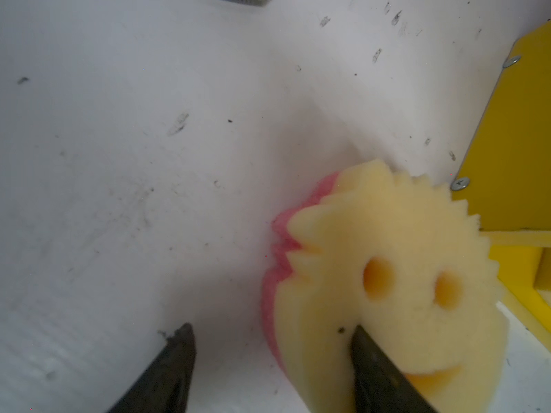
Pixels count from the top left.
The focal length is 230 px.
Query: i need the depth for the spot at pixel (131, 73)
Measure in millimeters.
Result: about 91mm
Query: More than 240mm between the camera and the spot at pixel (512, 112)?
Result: no
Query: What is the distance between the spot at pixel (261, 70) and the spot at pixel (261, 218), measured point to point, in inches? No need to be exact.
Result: about 3in
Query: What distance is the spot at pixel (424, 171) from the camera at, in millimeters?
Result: about 143mm
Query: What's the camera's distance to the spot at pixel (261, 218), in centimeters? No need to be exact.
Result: about 10cm
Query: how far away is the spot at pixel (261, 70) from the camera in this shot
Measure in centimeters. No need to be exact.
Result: about 11cm
